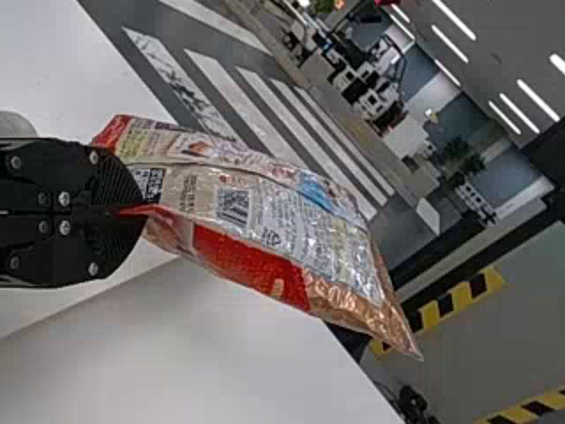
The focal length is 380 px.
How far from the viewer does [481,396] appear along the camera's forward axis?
6.722ft

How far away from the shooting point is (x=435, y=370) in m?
2.13

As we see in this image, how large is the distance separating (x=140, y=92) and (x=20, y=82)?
20.8 centimetres

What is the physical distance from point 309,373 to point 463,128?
1529.0cm

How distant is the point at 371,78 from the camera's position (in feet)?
31.37

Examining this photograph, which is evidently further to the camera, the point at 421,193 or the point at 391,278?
the point at 421,193

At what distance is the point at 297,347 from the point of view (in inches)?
20.85

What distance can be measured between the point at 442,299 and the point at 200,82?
241.7 centimetres

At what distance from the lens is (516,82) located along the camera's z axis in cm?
759.4

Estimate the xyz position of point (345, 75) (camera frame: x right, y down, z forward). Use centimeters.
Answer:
(142.7, -315.8, 890.5)

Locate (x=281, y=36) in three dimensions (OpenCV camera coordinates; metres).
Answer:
(-0.030, -3.536, 7.682)

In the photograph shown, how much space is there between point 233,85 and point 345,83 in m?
5.83

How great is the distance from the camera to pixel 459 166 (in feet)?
46.45

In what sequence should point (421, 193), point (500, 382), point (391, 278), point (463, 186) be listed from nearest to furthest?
point (500, 382), point (391, 278), point (421, 193), point (463, 186)

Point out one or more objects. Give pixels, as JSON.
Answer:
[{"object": "barcode", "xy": [233, 205]}]

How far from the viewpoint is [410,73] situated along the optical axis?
47.110 feet

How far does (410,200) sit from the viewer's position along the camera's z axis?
6355mm

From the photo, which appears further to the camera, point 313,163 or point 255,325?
point 313,163
